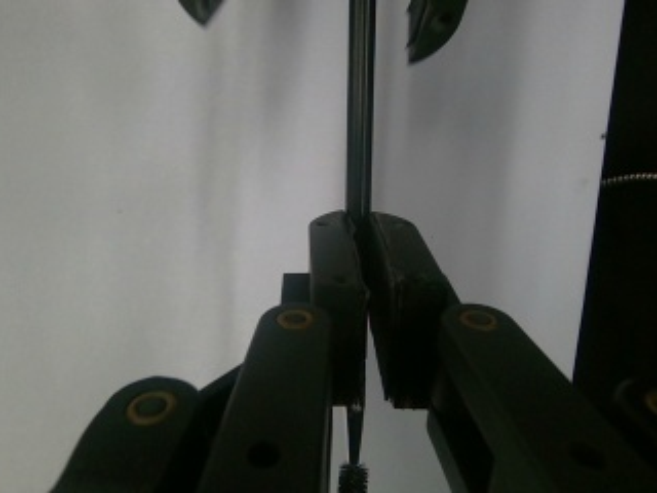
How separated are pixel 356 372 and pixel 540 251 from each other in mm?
136

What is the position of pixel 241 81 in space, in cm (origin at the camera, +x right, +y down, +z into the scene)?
(-3.3, -6.2, 16.6)

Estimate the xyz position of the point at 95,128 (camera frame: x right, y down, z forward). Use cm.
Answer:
(-8.7, -4.4, 16.2)

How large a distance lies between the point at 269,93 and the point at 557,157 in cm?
11.8

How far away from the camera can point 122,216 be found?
168 mm

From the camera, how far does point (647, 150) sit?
184 mm

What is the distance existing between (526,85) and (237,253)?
132 mm

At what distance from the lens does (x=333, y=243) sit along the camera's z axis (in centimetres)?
9.4

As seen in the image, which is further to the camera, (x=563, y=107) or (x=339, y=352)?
(x=563, y=107)

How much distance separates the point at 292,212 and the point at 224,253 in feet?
0.102

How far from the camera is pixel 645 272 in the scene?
0.193 meters

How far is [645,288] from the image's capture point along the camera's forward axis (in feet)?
0.637

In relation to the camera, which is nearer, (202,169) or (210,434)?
(210,434)

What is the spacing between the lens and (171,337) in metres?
0.176

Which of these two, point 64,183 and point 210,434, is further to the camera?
point 64,183

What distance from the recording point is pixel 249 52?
165 mm

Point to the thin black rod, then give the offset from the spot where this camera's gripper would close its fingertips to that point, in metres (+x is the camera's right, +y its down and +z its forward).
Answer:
(358, 101), offset (0.000, -0.034, -0.014)

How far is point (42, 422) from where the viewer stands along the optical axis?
175 mm
